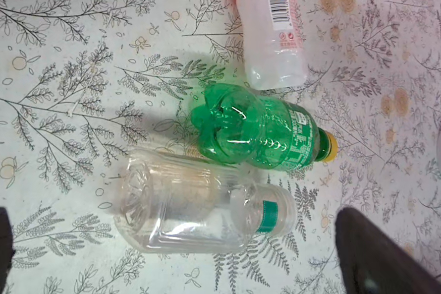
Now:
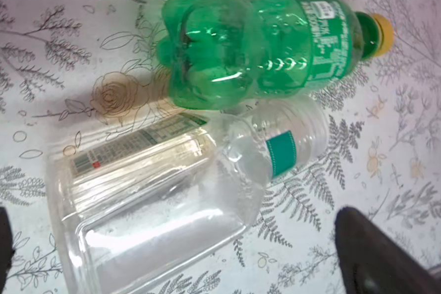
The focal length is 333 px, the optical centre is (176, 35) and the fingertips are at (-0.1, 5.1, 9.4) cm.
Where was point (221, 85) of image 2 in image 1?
[236, 145]
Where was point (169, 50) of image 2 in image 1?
[206, 116]
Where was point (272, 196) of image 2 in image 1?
[256, 244]
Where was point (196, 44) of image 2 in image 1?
[224, 115]
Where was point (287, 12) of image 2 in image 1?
[277, 114]
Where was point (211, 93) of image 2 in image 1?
[230, 150]
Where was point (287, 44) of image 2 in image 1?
[277, 135]
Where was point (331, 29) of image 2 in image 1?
[303, 131]
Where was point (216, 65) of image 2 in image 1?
[234, 133]
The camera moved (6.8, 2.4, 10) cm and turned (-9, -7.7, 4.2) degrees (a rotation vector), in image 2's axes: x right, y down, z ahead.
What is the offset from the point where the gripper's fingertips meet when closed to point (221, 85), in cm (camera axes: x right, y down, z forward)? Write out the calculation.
In image 1: (236, 145)
Lens distortion: small
With the camera's turn undone = (236, 145) rotated by (9, 7.7, -4.2) degrees = (287, 86)
Shift in x = 287 − 221 = 66 px
Pixels from centre = 287 − 176 = 111 px
Depth = (focal length × move right − pixels from centre × move ahead) / shift = (333 × 6.8 − 111 × 10) / 66 = (2264.4 − 1110) / 66 = 1154.4 / 66 = 17.5 cm
Right of the camera ≈ 2.3 cm
Down from the camera ≈ 2.4 cm
From the fingertips = (right, down, depth) − fingertips = (2.3, 2.4, 17.5) − (-0.1, 5.1, 9.4) = (2.4, -2.7, 8.1) cm
Would the fingertips close on that exact spot? no
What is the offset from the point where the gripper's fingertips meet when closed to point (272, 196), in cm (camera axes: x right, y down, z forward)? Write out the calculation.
In image 1: (256, 244)
Lens distortion: small
With the camera's turn undone = (256, 244) rotated by (9, 7.7, -4.2) degrees = (310, 177)
Shift in x = 310 − 272 = 38 px
Pixels from centre = 310 − 176 = 134 px
Depth = (focal length × move right − pixels from centre × move ahead) / shift = (333 × 6.8 − 134 × 10) / 38 = (2264.4 − 1340) / 38 = 924.4 / 38 = 24.3 cm
Right of the camera ≈ 7.0 cm
Down from the camera ≈ 10.9 cm
From the fingertips = (right, down, depth) − fingertips = (7.0, 10.9, 24.3) − (-0.1, 5.1, 9.4) = (7.1, 5.8, 14.9) cm
Would the fingertips close on that exact spot? no
